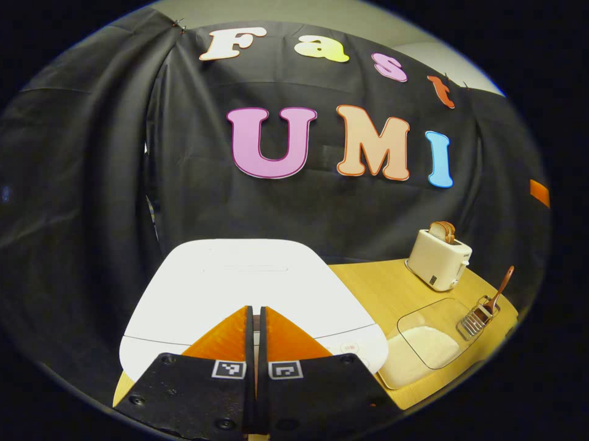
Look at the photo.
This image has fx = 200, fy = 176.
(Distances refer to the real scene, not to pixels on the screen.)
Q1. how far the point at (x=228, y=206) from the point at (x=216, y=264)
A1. 44.9 cm

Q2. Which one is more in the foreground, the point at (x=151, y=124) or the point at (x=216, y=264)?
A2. The point at (x=216, y=264)

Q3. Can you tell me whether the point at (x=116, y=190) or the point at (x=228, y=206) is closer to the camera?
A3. The point at (x=116, y=190)

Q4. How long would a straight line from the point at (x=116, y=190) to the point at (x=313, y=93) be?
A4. 77.1 cm

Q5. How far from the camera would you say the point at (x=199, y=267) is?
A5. 22.8 cm

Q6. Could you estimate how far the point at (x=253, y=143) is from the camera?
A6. 61.4 cm

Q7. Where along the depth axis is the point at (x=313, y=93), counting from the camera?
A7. 57.9 cm

